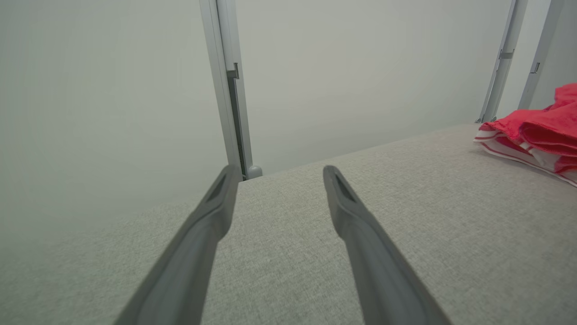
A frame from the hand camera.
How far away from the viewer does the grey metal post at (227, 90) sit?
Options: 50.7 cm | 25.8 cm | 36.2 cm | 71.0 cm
50.7 cm

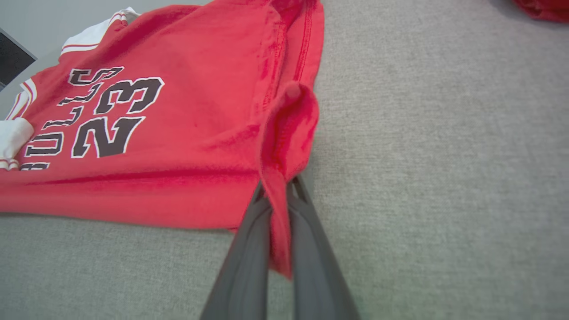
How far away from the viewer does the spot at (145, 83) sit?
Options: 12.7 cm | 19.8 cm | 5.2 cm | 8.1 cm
19.8 cm

